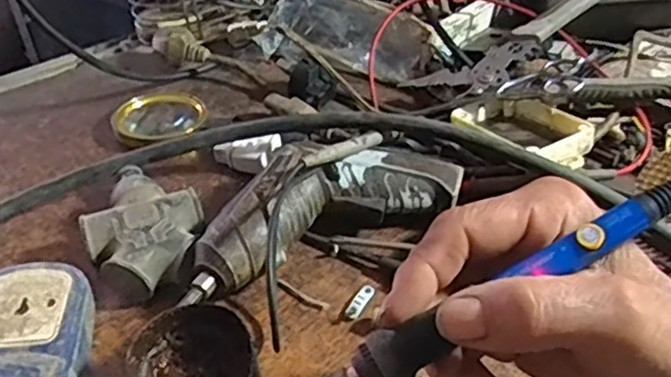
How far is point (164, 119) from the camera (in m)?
0.509
